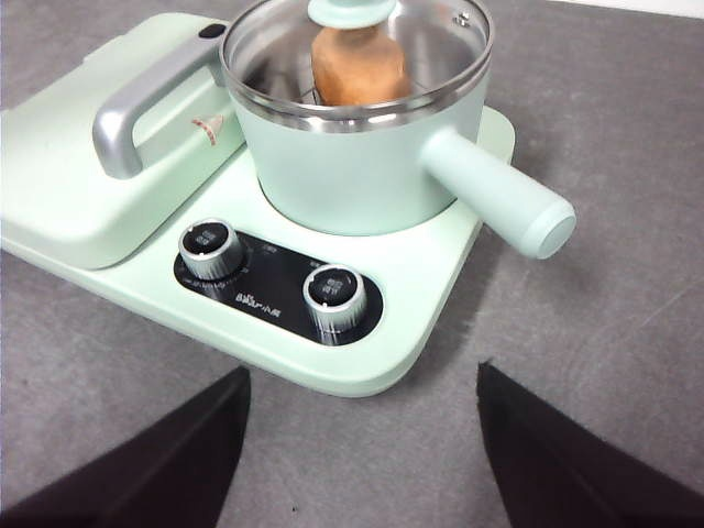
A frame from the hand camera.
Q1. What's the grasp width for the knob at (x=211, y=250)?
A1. Something like 1.3 inches.

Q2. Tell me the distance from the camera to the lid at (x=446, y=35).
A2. Estimated at 12.4 inches.

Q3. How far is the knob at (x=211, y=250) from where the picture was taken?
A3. That's 11.3 inches.

